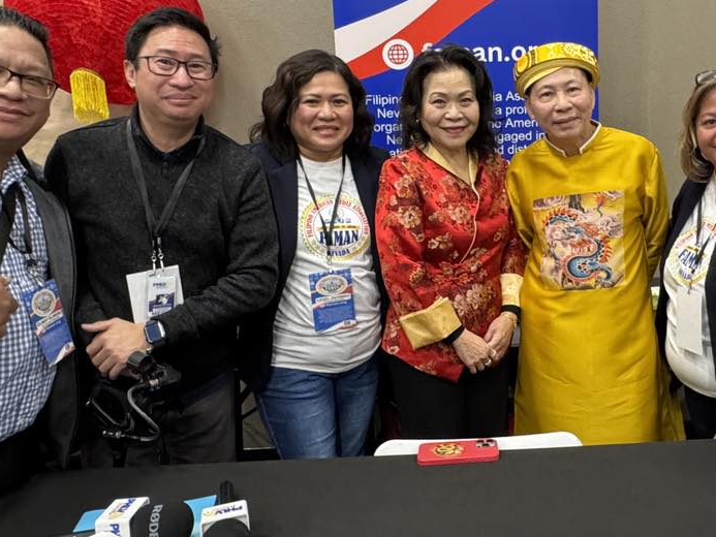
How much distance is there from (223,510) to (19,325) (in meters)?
0.63

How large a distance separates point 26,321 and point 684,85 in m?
2.46

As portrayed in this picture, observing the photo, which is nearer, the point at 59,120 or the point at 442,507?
the point at 442,507

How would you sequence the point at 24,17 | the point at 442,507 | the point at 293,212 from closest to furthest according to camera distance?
the point at 442,507, the point at 24,17, the point at 293,212

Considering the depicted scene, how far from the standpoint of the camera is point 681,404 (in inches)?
78.9

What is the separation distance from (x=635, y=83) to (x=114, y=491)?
93.0 inches

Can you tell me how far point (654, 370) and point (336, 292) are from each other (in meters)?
0.98

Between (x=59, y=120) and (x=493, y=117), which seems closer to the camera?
(x=493, y=117)

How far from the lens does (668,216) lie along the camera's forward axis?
1919 millimetres

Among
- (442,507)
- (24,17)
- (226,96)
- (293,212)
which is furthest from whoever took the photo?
(226,96)

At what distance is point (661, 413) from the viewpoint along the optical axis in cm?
193

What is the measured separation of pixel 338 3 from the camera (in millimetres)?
2344

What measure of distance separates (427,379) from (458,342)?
160mm

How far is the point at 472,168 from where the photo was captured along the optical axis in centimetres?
200

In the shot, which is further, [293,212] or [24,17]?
[293,212]

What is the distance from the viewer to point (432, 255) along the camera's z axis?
1972mm

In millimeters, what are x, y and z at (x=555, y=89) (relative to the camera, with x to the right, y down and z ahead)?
(573, -522, 1787)

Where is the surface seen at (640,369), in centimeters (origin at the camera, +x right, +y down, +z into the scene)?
(83, 30, 183)

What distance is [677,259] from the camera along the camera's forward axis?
5.49 ft

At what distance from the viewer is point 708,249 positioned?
1586mm

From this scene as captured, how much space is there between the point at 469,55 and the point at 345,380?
1074mm

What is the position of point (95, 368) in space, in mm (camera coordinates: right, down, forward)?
(-656, 250, 1963)

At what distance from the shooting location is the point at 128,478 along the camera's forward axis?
144cm
